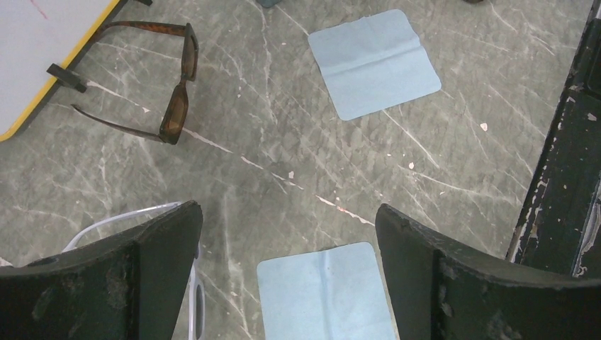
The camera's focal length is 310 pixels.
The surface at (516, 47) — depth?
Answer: 40.0 centimeters
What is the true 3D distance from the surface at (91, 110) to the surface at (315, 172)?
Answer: 29.1 centimeters
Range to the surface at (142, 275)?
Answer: 9.4 centimeters
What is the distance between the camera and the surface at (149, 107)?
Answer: 38.1 centimeters
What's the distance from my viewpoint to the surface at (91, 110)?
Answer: 38.0 centimeters
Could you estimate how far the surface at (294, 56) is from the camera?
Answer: 39.8 centimeters
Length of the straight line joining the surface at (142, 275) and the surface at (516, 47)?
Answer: 49.5 centimeters
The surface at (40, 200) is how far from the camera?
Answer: 35.3 centimeters
